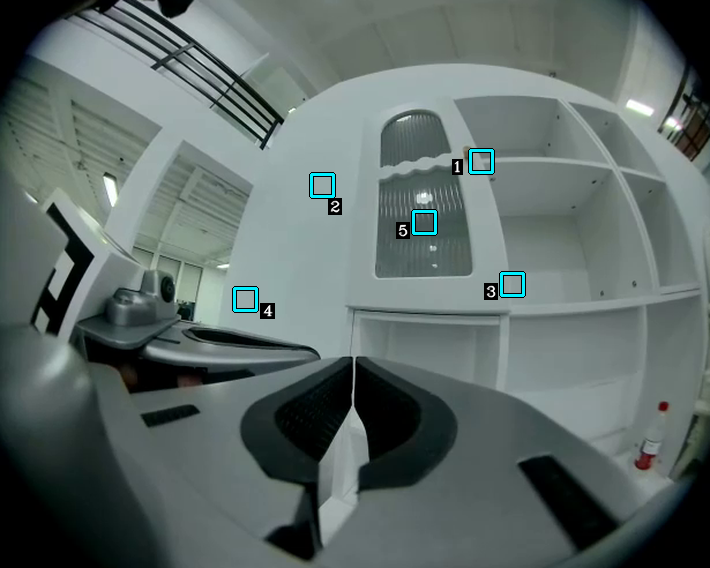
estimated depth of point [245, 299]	99.5 cm
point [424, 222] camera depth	31.7 cm
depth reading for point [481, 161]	26.6 cm
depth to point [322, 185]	83.6 cm
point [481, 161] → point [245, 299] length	125.3 cm
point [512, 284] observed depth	40.9 cm
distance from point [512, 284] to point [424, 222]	36.1 cm
